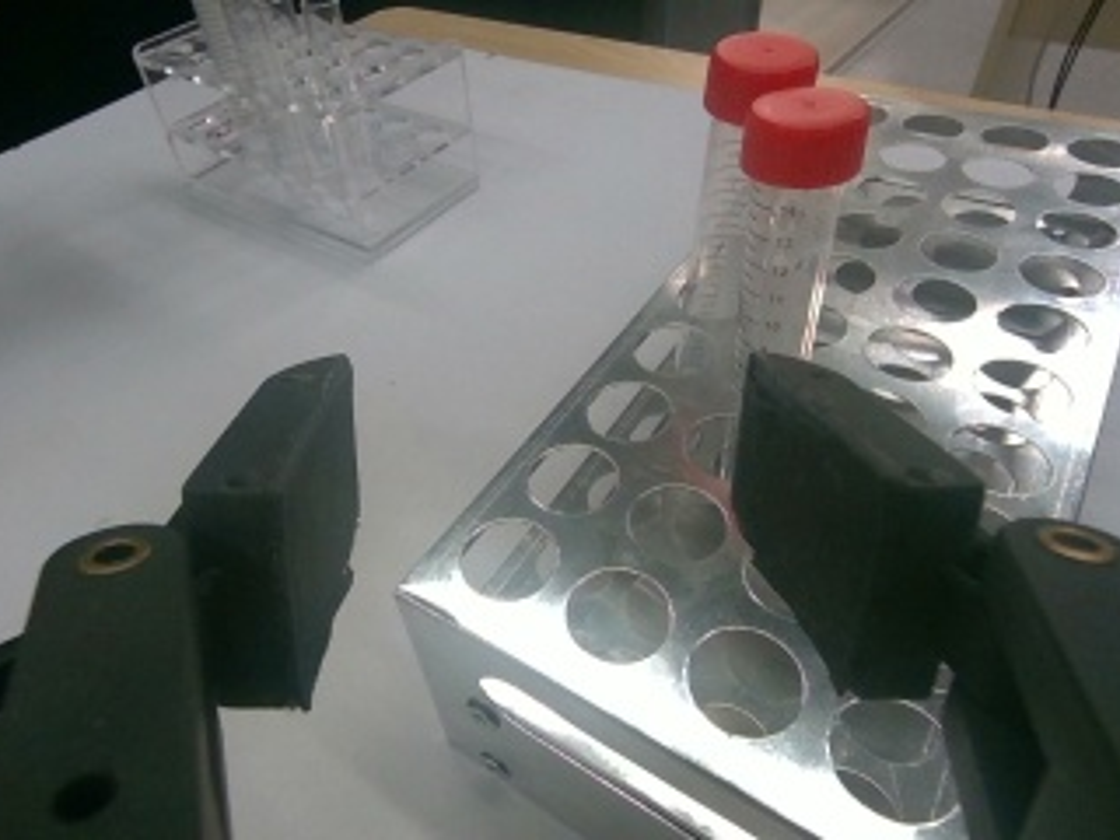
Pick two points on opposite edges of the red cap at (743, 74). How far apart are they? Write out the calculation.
Physical size: about 2.1 cm
Edge pixels: (704, 97), (802, 43)
Size in the image = sqrt((802 - 704)^2 + (97 - 43)^2) = 112 px
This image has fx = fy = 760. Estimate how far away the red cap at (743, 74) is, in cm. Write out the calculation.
Distance = focal length * physical size / size in the image = 760 * 2.1 / 112 = 14.2 cm
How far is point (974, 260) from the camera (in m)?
0.20
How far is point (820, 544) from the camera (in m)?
0.08
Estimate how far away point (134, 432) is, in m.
0.29
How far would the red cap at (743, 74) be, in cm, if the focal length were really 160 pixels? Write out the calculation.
Distance = focal length * physical size / size in the image = 160 * 2.1 / 112 = 3.0 cm
